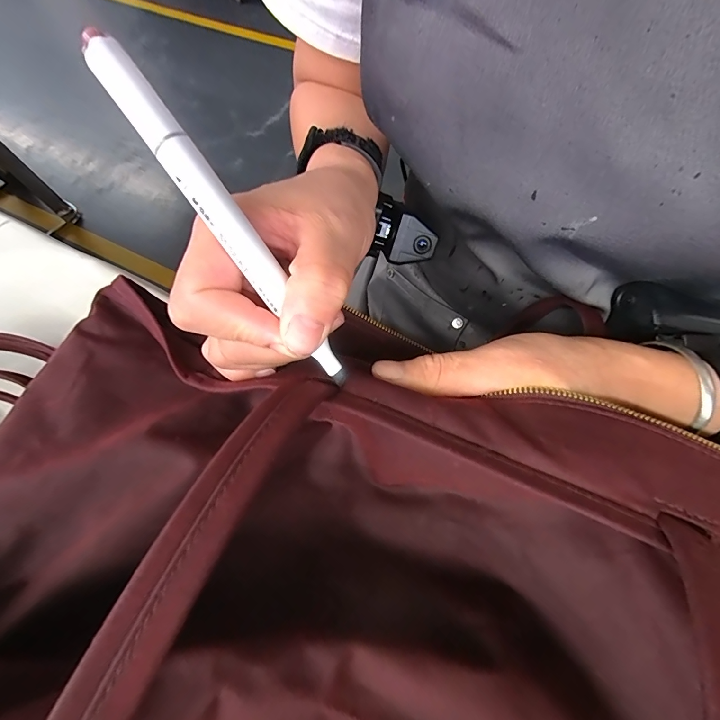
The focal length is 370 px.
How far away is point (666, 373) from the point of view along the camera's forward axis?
17.2 centimetres

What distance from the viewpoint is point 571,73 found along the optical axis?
13.2 centimetres

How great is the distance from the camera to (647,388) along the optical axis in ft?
0.558

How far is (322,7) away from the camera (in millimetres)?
229

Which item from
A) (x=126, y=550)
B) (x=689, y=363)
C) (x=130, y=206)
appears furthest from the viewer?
(x=130, y=206)

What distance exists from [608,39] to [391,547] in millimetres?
205

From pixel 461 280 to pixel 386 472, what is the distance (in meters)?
0.163

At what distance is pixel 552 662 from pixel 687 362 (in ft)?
0.475

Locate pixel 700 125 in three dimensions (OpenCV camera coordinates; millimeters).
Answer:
(112, -77, 123)

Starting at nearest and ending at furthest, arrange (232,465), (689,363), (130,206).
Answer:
(232,465)
(689,363)
(130,206)

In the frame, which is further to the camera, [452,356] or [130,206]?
[130,206]

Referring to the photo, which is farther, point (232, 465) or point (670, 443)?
point (670, 443)

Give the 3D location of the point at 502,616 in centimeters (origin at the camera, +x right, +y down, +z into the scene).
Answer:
(5.4, 9.8, 14.3)

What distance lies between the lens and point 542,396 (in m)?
0.152

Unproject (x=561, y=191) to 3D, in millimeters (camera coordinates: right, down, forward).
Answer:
(83, -69, 154)

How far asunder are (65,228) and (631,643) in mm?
1773

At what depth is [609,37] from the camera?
0.125 metres

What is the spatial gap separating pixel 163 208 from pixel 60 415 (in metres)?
1.417

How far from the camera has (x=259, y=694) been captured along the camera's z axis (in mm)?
108

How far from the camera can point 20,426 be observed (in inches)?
6.49

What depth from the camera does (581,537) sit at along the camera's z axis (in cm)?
15.4

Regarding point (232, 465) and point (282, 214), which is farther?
point (282, 214)

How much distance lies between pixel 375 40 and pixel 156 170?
156.5cm
